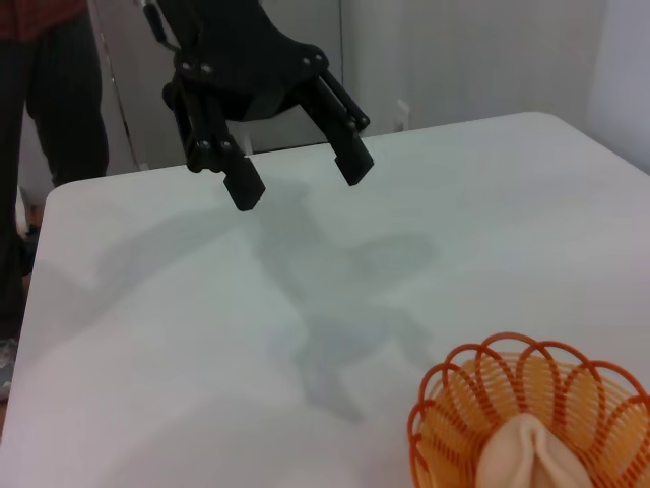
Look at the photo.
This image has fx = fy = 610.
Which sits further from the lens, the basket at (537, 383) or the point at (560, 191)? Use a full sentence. Of the point at (560, 191) and the basket at (537, 383), the more remote from the camera is the point at (560, 191).
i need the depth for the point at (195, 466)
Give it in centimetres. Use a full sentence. Looking through the camera, the point at (195, 466) is about 32.3 cm away.
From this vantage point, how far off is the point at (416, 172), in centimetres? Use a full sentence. In camera coordinates, the point at (416, 172) has a depth of 57.4 cm.
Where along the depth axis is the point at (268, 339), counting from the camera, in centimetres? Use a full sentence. The depth of the point at (268, 339) is 39.8 cm.
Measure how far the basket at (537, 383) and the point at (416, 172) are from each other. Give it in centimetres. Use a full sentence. The estimated distance from the point at (416, 172) to the basket at (537, 383) is 27.8 cm.
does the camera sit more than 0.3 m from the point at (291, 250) yes
